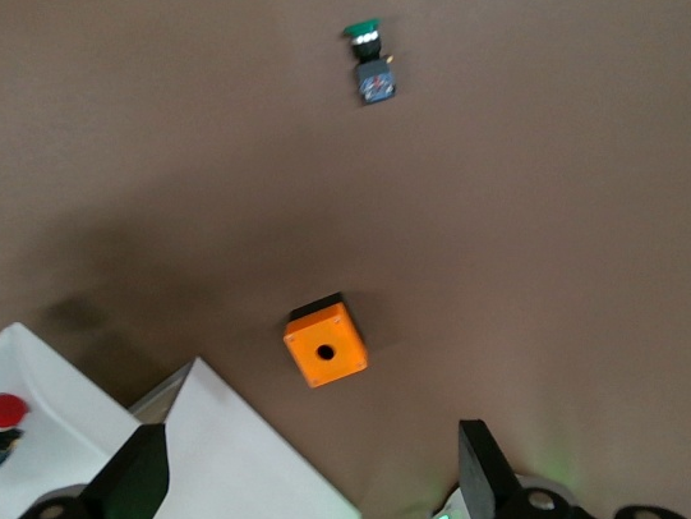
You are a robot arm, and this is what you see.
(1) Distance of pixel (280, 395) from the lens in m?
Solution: 0.686
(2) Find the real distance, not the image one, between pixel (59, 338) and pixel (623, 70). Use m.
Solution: 0.758
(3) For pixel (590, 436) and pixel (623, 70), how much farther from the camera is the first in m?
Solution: 0.183
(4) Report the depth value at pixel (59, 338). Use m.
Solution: 0.658
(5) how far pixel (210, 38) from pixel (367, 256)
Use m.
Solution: 0.299
